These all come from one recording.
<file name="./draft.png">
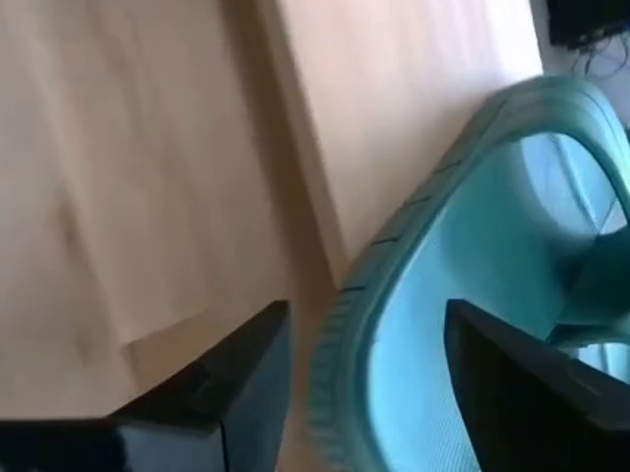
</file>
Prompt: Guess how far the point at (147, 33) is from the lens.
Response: Approx. 7.1 inches

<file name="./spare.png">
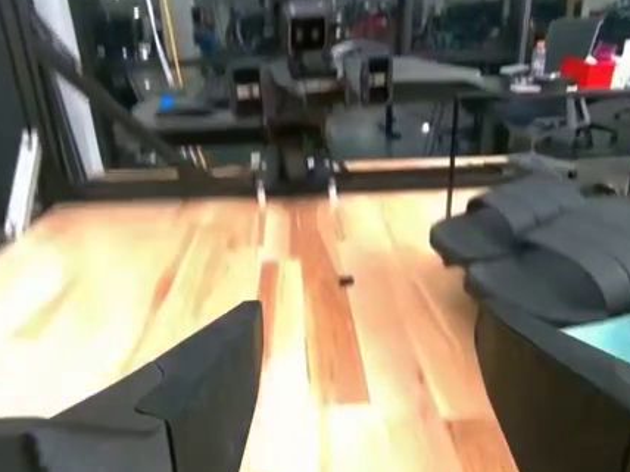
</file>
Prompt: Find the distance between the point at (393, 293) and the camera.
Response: Approx. 18.3 inches

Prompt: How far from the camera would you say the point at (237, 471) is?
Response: Approx. 3.4 inches

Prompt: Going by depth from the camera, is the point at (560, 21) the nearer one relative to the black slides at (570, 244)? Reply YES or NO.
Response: NO

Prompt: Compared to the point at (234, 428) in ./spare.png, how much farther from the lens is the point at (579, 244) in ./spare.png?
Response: Approx. 9.5 inches

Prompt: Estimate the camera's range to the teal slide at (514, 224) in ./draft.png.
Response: Approx. 8.7 inches

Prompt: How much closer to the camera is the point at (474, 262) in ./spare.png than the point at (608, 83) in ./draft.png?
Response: 90.6 inches

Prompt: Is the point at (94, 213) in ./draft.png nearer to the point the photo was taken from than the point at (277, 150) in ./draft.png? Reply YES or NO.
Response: YES

